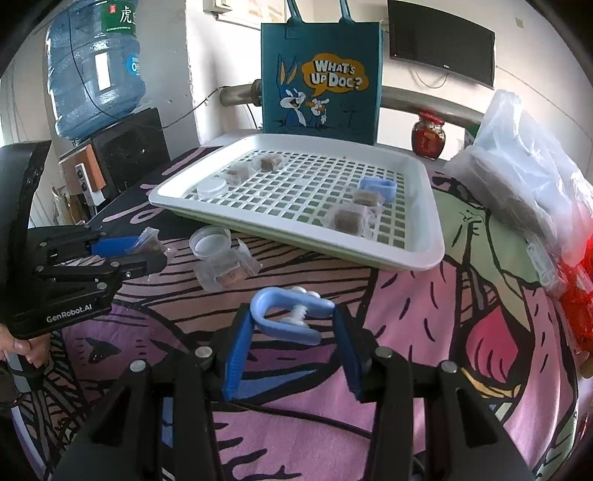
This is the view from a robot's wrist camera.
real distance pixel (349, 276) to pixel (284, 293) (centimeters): 8.0
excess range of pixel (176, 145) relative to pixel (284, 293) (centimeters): 39.8
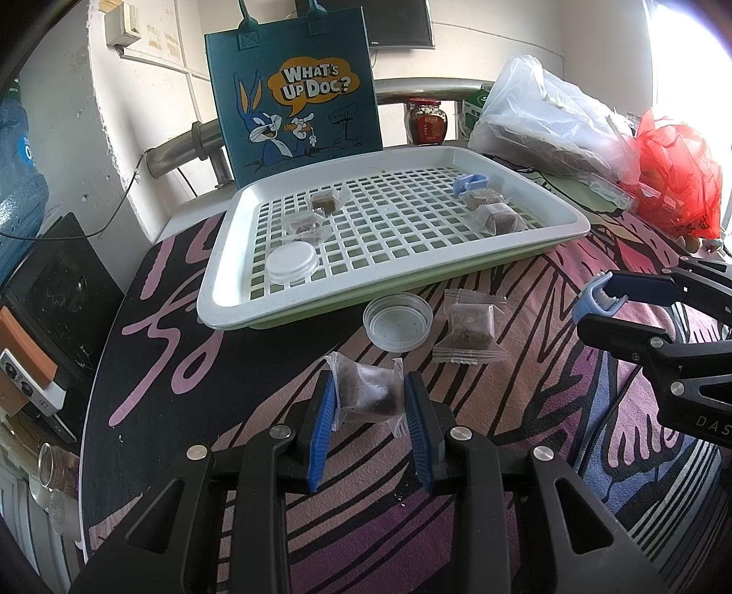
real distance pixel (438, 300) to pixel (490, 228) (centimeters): 8.1
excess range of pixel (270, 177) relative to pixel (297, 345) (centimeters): 14.6
